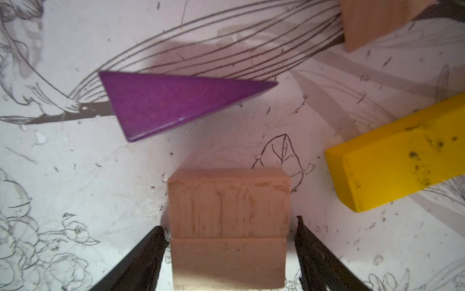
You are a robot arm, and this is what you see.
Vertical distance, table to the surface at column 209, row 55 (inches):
0
